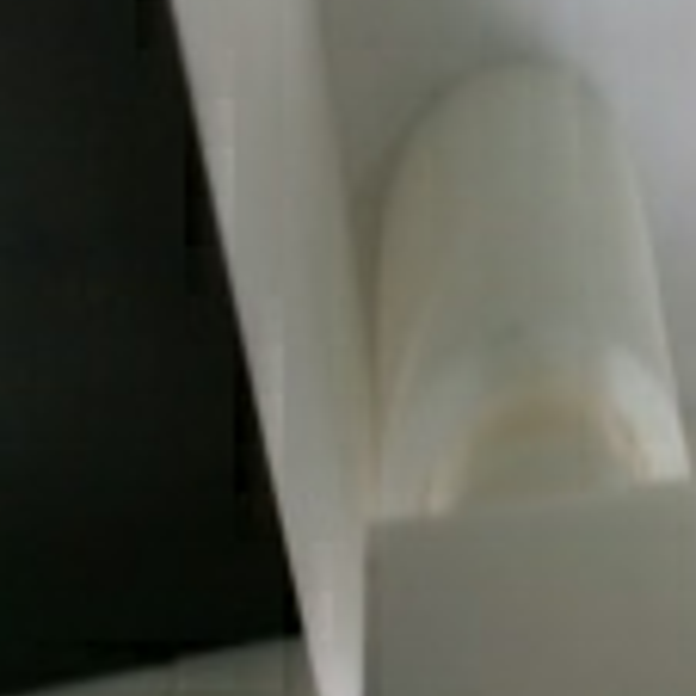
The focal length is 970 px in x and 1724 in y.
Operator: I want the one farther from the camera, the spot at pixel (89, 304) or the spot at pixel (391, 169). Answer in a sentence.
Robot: The spot at pixel (89, 304) is the more distant one.
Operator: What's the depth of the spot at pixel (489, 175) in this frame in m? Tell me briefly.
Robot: 0.093 metres, roughly.
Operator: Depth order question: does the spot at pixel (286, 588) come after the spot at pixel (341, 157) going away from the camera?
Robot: Yes.
